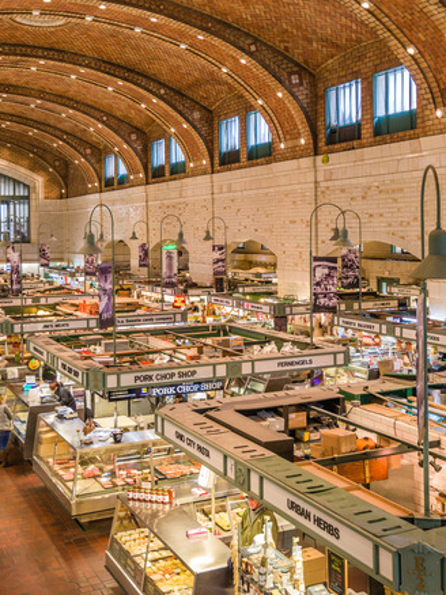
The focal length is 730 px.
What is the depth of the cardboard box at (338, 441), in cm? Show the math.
Endpoints: (320, 441), (356, 441)
Real size ≈ 27.9 cm
Size in pixels = 356 − 320 = 36 px
Depth = focal length × real size ÷ size in pixels = 730 × 27.9 ÷ 36 = 565.8 cm
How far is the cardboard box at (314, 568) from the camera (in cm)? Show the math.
Endpoints: (312, 547), (315, 584)
Real size ≈ 29.4 cm
Size in pixels = √((315 − 312)² + (584 − 547)²) = 37 px
Depth = focal length × real size ÷ size in pixels = 730 × 29.4 ÷ 37 = 580.1 cm
